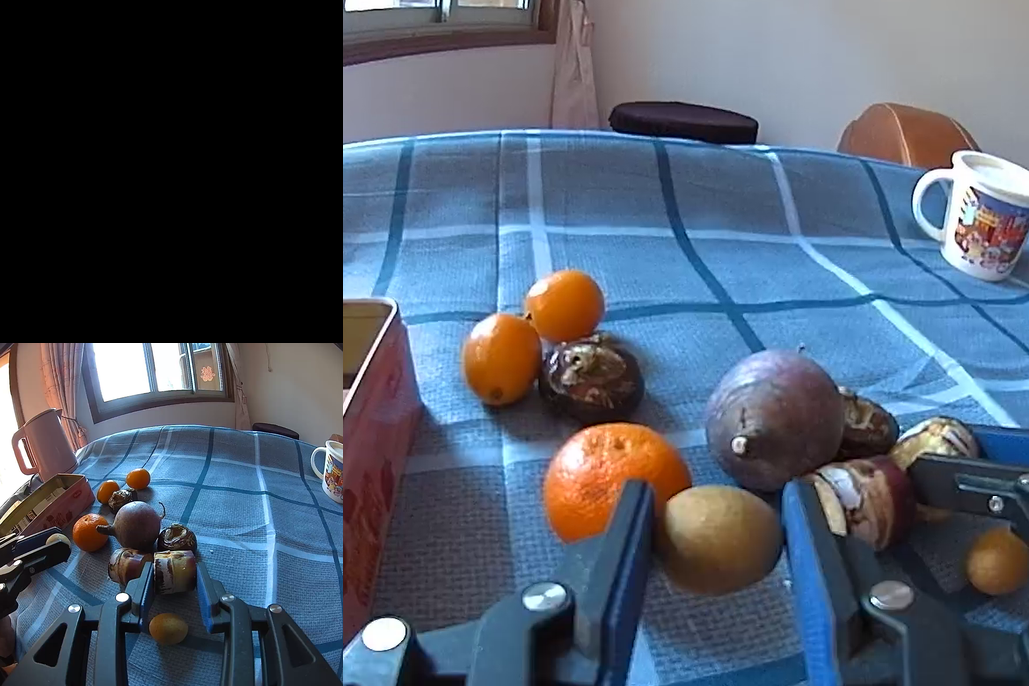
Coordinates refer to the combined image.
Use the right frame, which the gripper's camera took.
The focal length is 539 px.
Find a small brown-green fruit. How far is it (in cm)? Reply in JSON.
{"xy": [721, 538], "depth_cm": 10.6}
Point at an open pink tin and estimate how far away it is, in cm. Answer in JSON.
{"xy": [386, 392], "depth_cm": 16.6}
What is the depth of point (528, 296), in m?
0.250
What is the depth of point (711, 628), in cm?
14.8
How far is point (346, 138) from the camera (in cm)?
107.4
